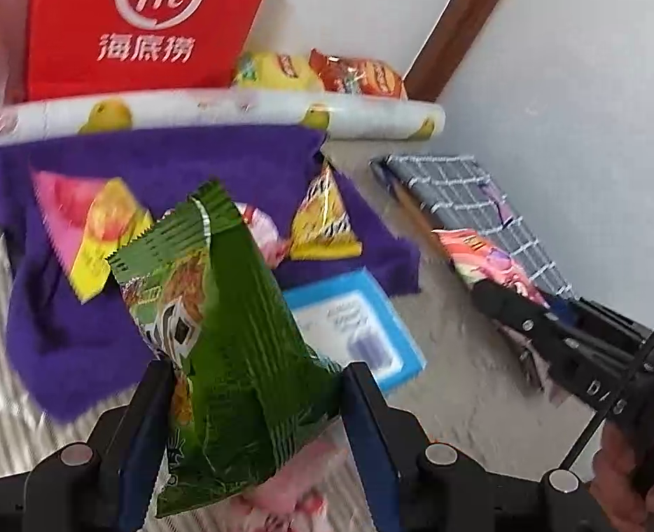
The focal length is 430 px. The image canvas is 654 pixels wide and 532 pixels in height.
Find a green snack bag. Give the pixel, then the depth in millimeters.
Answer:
(226, 336), 80 millimeters

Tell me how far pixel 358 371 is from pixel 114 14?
14.65 inches

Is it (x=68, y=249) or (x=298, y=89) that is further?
(x=298, y=89)

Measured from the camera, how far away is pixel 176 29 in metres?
0.352

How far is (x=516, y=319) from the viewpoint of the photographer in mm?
212

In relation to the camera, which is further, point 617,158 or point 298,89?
point 617,158

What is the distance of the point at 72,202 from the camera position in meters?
0.244

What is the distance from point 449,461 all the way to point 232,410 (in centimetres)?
4.6

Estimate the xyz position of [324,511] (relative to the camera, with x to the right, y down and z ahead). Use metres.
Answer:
(0.004, 0.160, 0.250)

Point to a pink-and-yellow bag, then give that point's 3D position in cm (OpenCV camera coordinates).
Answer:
[86, 224], at (-15.1, -2.7, 24.2)

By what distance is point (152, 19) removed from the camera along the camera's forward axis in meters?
0.330

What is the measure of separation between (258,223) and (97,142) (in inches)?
6.44

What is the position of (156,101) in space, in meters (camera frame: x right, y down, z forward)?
(-0.154, -0.154, 0.358)

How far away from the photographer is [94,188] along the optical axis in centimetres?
25.6

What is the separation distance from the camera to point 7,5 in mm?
298

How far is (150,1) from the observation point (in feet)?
1.025

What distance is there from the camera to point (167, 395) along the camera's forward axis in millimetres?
94

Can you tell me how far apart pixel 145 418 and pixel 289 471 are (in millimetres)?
166

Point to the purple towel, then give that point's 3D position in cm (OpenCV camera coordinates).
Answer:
(54, 329), at (-17.5, 4.2, 23.7)

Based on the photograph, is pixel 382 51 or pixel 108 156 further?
pixel 382 51
